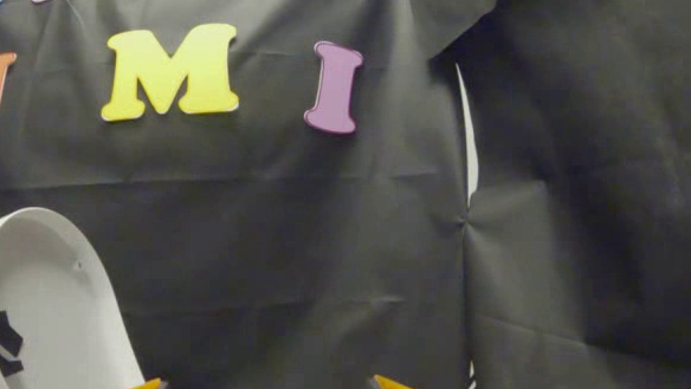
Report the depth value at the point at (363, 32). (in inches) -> ~45 inches
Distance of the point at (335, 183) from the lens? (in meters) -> ~1.05 meters
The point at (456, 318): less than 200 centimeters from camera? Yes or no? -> yes
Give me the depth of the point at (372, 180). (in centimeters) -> ~106 centimeters
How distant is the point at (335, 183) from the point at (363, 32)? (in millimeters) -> ~584 millimeters
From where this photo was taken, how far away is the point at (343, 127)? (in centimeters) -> ~106 centimeters
